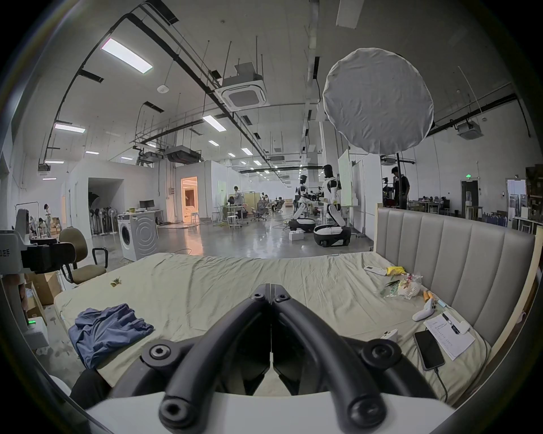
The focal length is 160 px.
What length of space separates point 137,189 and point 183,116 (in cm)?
389.0

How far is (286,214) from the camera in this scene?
7172 millimetres

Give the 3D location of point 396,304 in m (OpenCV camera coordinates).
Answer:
(0.510, 0.360, 0.462)

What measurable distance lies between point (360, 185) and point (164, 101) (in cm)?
752.0

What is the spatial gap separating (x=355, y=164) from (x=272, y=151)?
5.24 meters

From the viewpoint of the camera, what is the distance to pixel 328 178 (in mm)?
2892

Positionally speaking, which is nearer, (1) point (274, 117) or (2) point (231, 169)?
(1) point (274, 117)

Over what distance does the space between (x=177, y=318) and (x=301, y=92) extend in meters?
6.95

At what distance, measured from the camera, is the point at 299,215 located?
433.1cm

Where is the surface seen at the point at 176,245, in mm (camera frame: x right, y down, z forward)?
(-2403, 712, 3534)

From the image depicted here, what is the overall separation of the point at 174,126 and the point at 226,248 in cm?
669.2

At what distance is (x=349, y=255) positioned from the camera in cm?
109.0

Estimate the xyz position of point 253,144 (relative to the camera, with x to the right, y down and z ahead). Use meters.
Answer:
(-0.874, -3.478, 7.160)

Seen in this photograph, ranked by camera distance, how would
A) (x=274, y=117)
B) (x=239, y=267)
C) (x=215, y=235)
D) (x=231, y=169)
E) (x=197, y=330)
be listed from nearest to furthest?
(x=197, y=330)
(x=239, y=267)
(x=215, y=235)
(x=274, y=117)
(x=231, y=169)

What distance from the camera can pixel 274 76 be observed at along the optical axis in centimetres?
405.7

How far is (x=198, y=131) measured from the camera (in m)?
6.74

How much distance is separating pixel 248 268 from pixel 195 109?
7152 millimetres

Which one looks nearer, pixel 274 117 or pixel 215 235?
pixel 215 235

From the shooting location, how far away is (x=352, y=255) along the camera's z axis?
107.3 centimetres

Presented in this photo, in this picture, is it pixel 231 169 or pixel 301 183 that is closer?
pixel 301 183

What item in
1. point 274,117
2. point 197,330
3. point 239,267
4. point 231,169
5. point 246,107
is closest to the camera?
point 197,330

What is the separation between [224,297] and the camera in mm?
666

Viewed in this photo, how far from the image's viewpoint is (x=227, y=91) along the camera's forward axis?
2628mm
